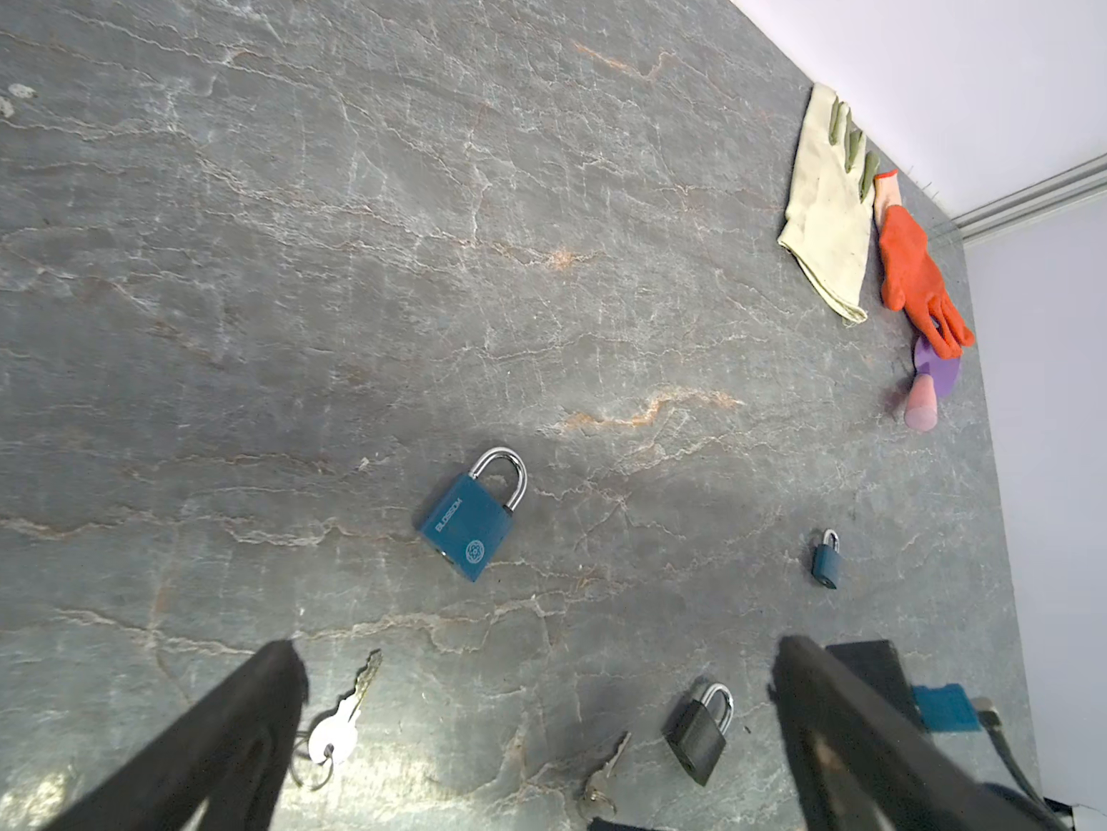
Query: In the image, is the cream glove at (826, 233) up or down from the padlock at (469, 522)?
Result: up
Query: Which way must the orange glove at (912, 289) move to reach the padlock, left or right?
Result: left
Query: Please say whether the key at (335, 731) appears left or right of the cream glove at (826, 233) in the photo.
Result: left
Query: Would a 2 cm gap between the fingers be wide enough for the padlock?
Result: nope
Query: Which is it in the photo: is the orange glove at (912, 289) up or down from the key?
Result: up
Query: Thinking about the padlock, would the orange glove at (912, 289) need to go farther away from the camera or closer to the camera to end up in the same spot?
Result: closer
Query: Would getting the key to the cream glove at (826, 233) involve moving it closer to the camera or farther from the camera?
Result: farther
